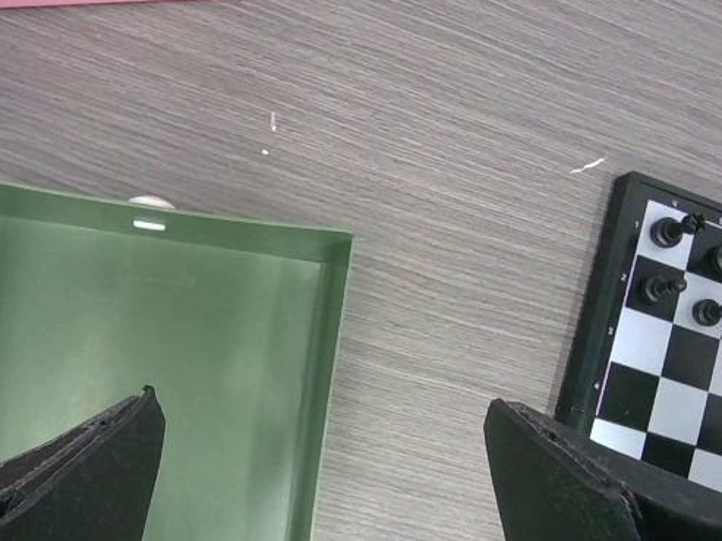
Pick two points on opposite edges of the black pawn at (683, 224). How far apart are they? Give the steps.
Real size ≈ 3.2 cm
Endpoints: (652, 240), (701, 216)
Size in the image = sqrt((701 - 652)^2 + (240 - 216)^2) = 55 px
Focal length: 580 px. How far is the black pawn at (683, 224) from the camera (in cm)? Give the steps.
Depth = focal length * real size / size in the image = 580 * 3.2 / 55 = 33.7 cm
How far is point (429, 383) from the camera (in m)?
0.32
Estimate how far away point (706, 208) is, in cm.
33.2
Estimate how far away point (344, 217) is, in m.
0.32
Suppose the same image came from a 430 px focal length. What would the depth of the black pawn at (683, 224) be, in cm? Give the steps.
Depth = focal length * real size / size in the image = 430 * 3.2 / 55 = 25.0 cm
